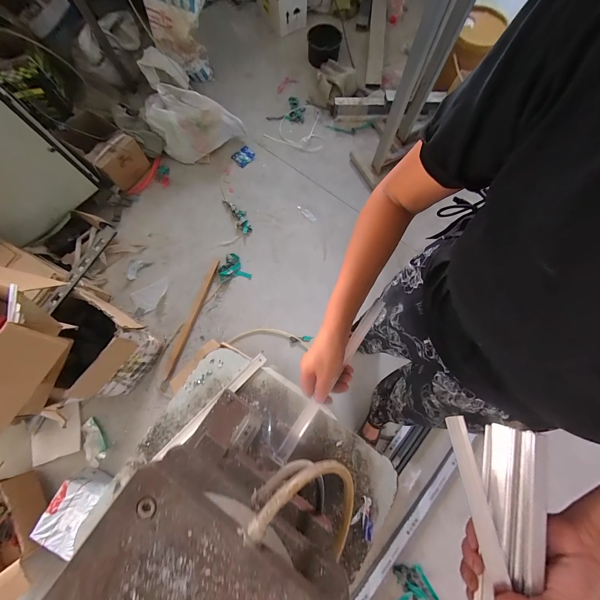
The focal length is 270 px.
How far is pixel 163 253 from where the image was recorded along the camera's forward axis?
5.061 feet

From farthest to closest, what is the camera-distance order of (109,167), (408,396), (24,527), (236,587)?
(109,167)
(24,527)
(408,396)
(236,587)

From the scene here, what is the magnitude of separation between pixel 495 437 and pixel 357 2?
262.2cm

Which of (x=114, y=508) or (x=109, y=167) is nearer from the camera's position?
(x=114, y=508)

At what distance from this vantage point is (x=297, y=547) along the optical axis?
26.2 centimetres

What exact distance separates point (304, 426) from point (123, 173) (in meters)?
1.751

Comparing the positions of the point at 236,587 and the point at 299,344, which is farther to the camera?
the point at 299,344

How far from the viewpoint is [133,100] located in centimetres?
187.4

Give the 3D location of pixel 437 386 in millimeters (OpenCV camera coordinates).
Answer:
(298, 188, 583)

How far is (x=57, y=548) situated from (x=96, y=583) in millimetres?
1334

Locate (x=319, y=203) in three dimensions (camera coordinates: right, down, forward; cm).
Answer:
(11.5, -57.5, 161.1)

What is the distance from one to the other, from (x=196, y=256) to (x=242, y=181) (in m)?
0.559

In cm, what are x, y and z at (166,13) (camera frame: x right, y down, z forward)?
(-71.6, -153.6, 144.2)

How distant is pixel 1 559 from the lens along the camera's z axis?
1098 mm

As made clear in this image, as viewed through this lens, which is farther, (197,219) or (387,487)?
(197,219)

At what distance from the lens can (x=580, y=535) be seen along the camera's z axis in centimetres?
27.1

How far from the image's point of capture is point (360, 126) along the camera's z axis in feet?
5.742

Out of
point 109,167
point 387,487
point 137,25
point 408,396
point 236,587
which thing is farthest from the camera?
point 137,25

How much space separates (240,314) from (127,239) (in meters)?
0.783

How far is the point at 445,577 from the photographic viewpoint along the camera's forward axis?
1131 millimetres

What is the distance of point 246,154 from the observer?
170.0cm

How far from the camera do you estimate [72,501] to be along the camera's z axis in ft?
3.443

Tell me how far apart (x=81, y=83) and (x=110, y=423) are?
6.497 feet
